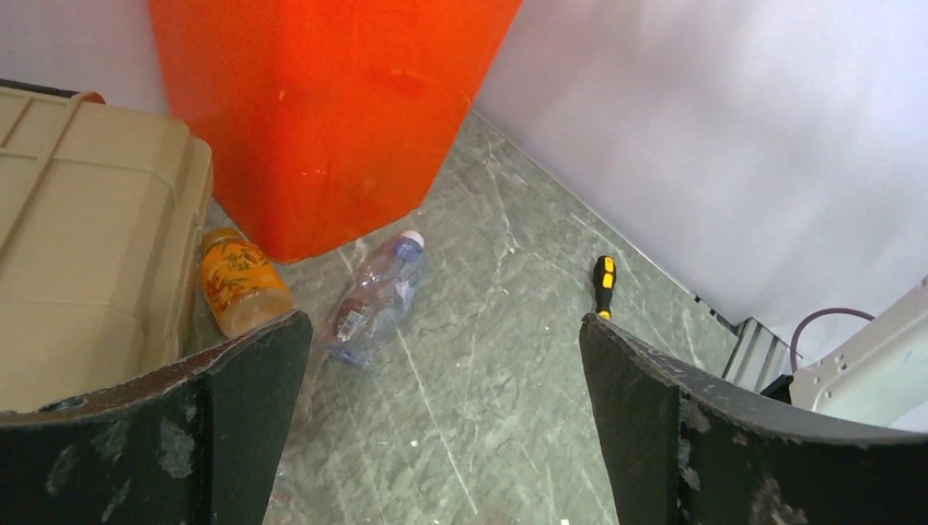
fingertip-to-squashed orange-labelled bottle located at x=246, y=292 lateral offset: Left by 17.5 cm.
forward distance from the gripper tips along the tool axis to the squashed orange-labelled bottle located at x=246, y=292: 14.7 cm.
